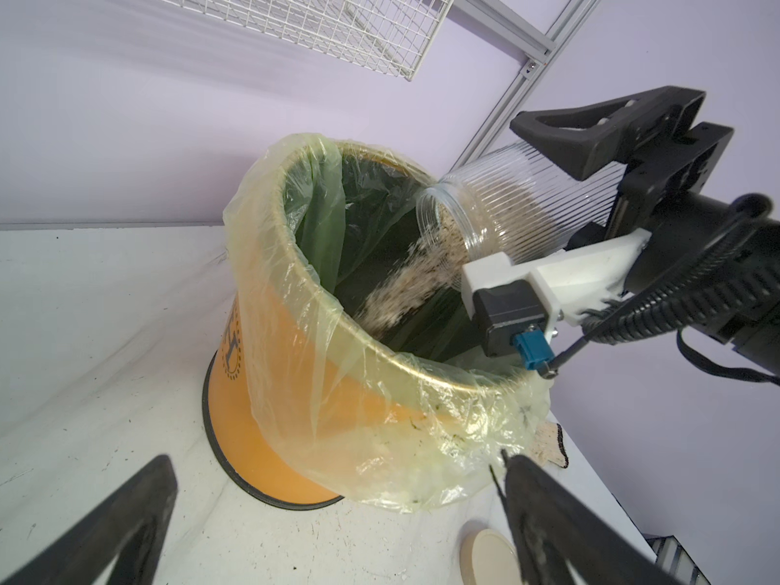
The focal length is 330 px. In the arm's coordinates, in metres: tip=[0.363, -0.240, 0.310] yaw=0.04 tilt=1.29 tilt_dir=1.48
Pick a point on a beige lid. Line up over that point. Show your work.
Beige lid: pixel (487, 556)
Spot straight below the gripper: below the image
Gap right in the image ≈ 0.315 m
Gap up in the image ≈ 0.036 m
Image right, in the arm's axes = (cos(yaw), sin(yaw)) = (cos(0.04), sin(0.04)) = (0.999, 0.040)
Image up, in the arm's axes = (-sin(yaw), cos(yaw)) = (-0.040, 0.999)
Move = gap right × image right + gap up × image up = 0.315 × (0.999, 0.040) + 0.036 × (-0.040, 0.999) = (0.313, 0.049) m
New position = tip + move = (0.363, -0.240) + (0.313, 0.049) = (0.676, -0.191) m
Length of the move = √(0.313² + 0.049²) = 0.317 m
Already lined up (within 0.02 m)? 0.317 ≥ 0.02, so no
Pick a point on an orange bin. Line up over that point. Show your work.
Orange bin: pixel (270, 404)
Spot straight below the gripper: below the image
Gap right in the image ≈ -0.009 m
Gap up in the image ≈ 0.058 m
Image right, in the arm's axes = (cos(yaw), sin(yaw)) = (cos(0.04), sin(0.04)) = (0.999, 0.040)
Image up, in the arm's axes = (-sin(yaw), cos(yaw)) = (-0.040, 0.999)
Move = gap right × image right + gap up × image up = -0.009 × (0.999, 0.040) + 0.058 × (-0.040, 0.999) = (-0.011, 0.058) m
New position = tip + move = (0.363, -0.240) + (-0.011, 0.058) = (0.352, -0.182) m
Length of the move = √((-0.011)² + 0.058²) = 0.059 m
Already lined up (within 0.02 m)? 0.059 ≥ 0.02, so no
